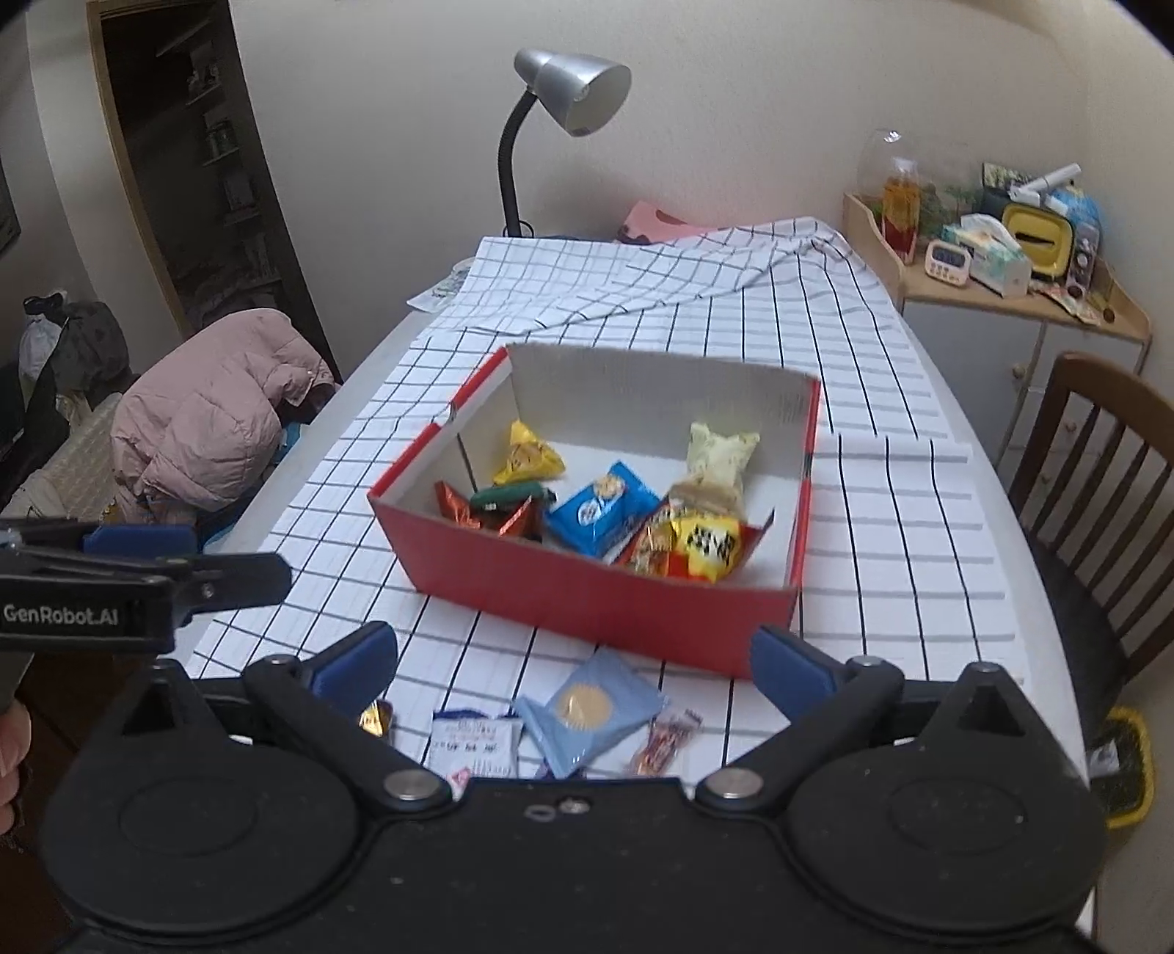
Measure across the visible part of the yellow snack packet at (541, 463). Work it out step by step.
Actual span ≈ 5.3 cm
Edge pixels: (508, 452), (563, 471)
Apparent span = √((563 − 508)² + (471 − 452)²) = 58 px
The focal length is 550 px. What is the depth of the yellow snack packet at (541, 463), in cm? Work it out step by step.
Depth = focal length × actual span ÷ apparent span = 550 × 5.3 ÷ 58 = 50.3 cm
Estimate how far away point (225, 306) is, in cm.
286.0
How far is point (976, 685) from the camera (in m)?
0.070
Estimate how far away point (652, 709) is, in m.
0.334
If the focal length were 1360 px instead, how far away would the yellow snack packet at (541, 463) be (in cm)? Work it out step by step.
Depth = focal length × actual span ÷ apparent span = 1360 × 5.3 ÷ 58 = 124.3 cm
